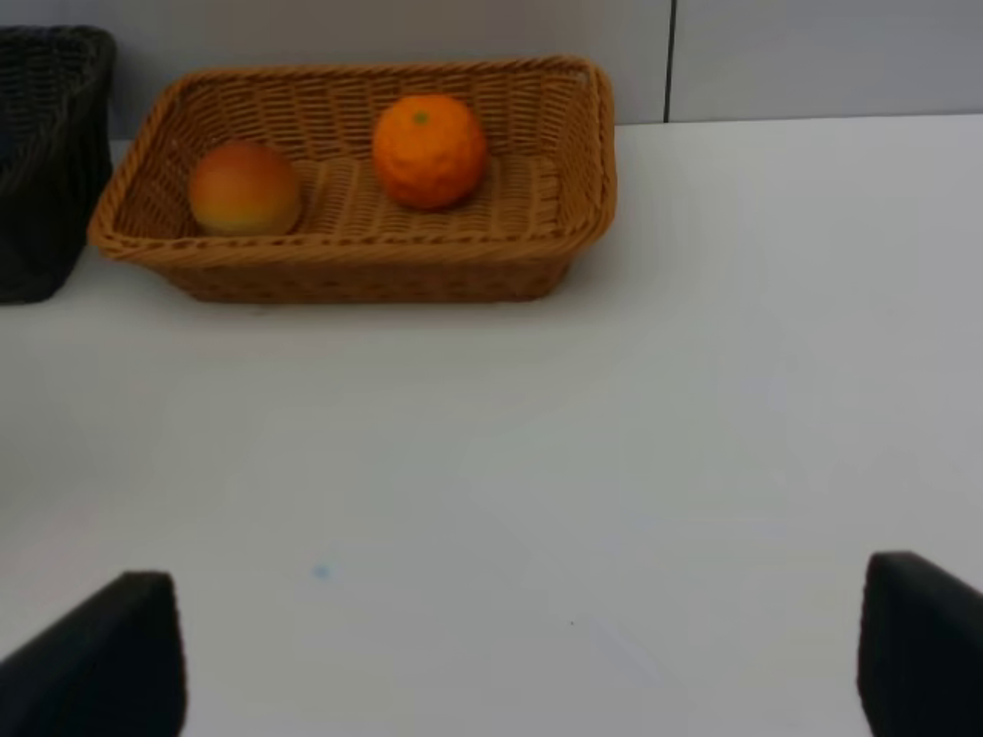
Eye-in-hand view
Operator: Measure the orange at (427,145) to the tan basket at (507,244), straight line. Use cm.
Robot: 11 cm.
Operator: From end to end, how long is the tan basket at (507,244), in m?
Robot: 0.29 m.
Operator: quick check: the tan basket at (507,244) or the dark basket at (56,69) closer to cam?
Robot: The tan basket.
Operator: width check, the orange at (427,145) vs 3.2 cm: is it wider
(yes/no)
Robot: Yes.
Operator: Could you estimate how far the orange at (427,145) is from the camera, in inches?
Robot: 22 in.
